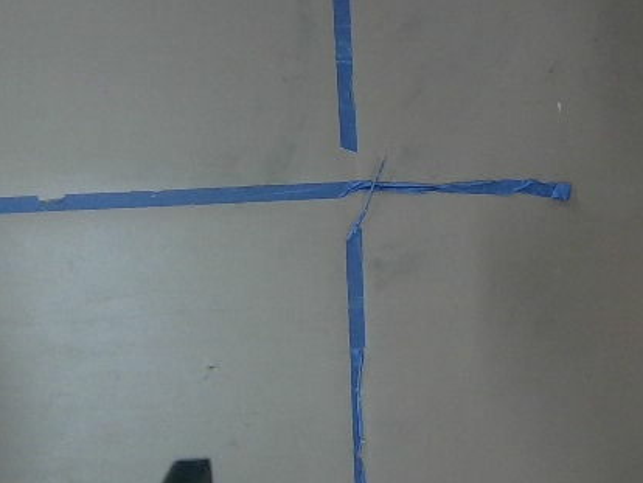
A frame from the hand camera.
1. Along the viewing direction, how far away is point (390, 81)? A rough figure will do. Tell me briefly.
Looks like 43cm.
2. Along the viewing direction, how far away is point (79, 314)? A rough figure will do. Tell me briefly.
Looks like 46cm.
3. Along the viewing direction, how far away is point (39, 62)? A rough figure will do. Tell me briefly.
Looks like 44cm.
4. Along the viewing direction, how far away is point (190, 342)? A rough figure will do. Tell me briefly.
Looks like 46cm.
5. Along the viewing direction, how far away is point (555, 0)? A rough figure will do. Tell me briefly.
Looks like 42cm.
6. Along the viewing direction, how far away is point (510, 177)? A rough figure will do. Tell me briefly.
Looks like 43cm.
